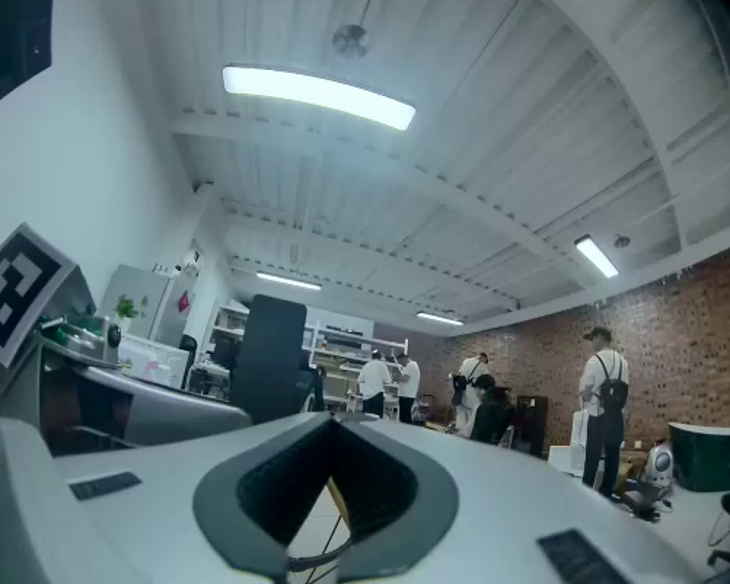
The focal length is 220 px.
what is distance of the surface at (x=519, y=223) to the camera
2.38 metres.
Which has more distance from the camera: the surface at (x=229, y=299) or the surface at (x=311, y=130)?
The surface at (x=229, y=299).
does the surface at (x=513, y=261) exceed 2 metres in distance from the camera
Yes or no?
Yes.
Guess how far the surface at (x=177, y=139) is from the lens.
1.47 metres.
